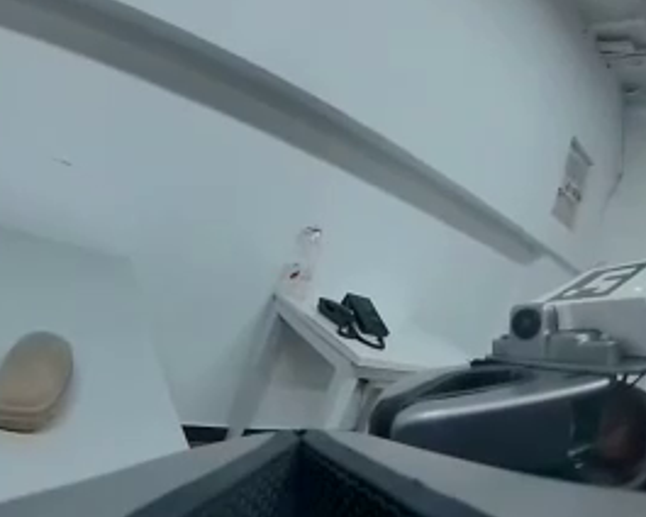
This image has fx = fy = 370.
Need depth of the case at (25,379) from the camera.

That's 32 cm.

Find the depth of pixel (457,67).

About 146 cm.

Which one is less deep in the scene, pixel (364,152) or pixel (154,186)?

pixel (154,186)

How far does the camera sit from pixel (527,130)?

Looks like 178 cm.

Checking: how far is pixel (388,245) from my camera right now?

Roughly 163 cm from the viewpoint.

